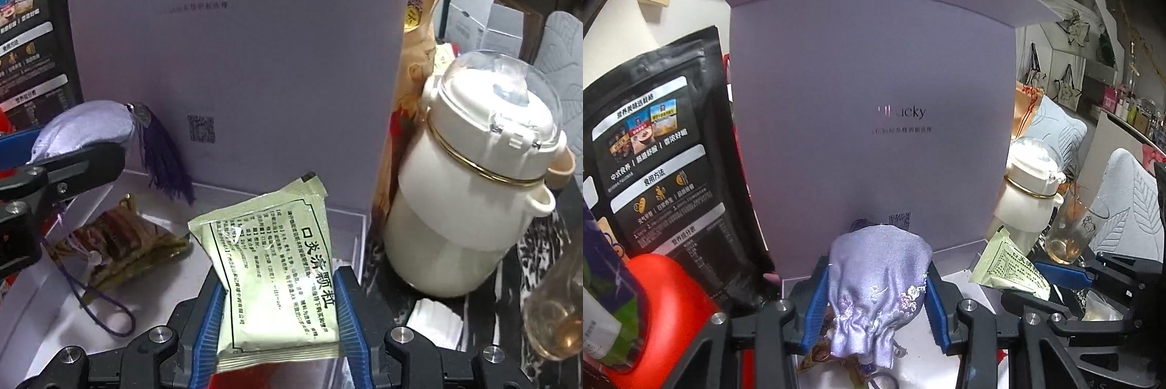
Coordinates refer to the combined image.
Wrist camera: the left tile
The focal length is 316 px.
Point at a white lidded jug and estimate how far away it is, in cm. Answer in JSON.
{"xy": [474, 189], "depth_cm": 13.9}
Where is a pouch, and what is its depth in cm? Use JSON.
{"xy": [84, 128], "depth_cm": 12.6}
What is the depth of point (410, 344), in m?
0.073
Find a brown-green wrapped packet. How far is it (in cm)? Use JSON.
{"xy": [128, 245], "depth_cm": 19.9}
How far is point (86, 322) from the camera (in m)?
0.196
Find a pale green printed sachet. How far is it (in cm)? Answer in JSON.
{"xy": [277, 277], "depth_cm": 11.6}
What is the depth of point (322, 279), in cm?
11.7
